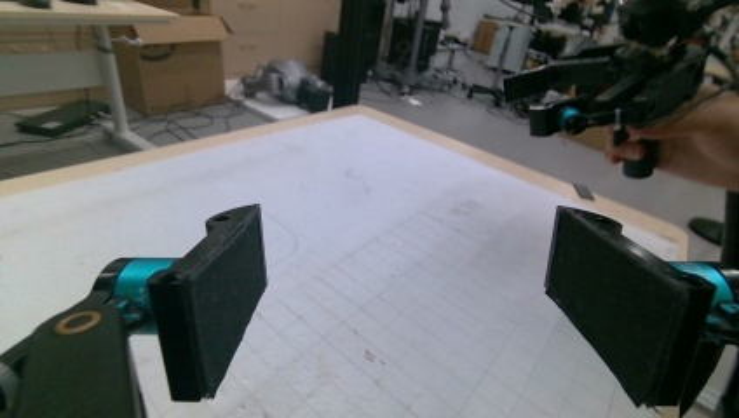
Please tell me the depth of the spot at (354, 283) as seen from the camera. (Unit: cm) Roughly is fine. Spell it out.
thirty-one centimetres
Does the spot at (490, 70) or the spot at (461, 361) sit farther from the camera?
the spot at (490, 70)
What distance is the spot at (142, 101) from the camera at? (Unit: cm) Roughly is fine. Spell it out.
two hundred fourteen centimetres
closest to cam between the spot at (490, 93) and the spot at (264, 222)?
the spot at (264, 222)
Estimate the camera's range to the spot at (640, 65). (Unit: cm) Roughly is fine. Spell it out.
twenty-seven centimetres
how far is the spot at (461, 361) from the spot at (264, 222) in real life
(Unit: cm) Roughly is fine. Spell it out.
twenty-two centimetres
